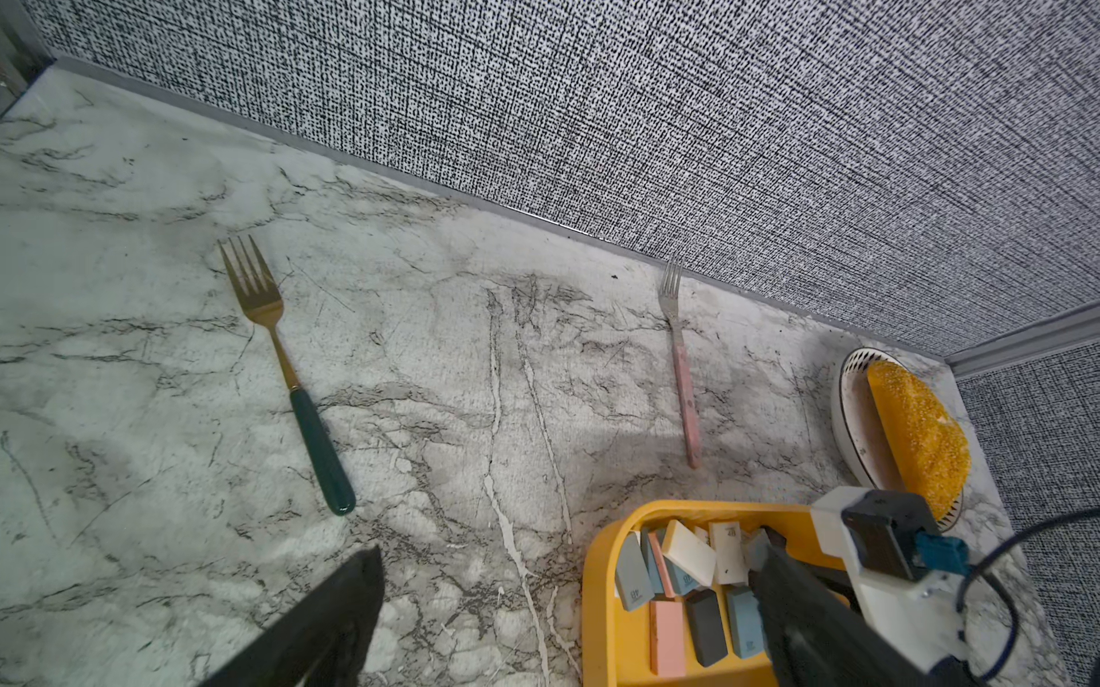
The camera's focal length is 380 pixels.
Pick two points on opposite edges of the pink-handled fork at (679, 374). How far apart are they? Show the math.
Physical size ≈ 20.7 cm
Opposite edges: (667, 263), (690, 466)
Size in pixels = √((690 − 667)² + (466 − 263)²) = 204 px
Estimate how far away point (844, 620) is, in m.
0.065
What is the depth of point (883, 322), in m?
0.578
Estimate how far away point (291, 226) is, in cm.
29.5
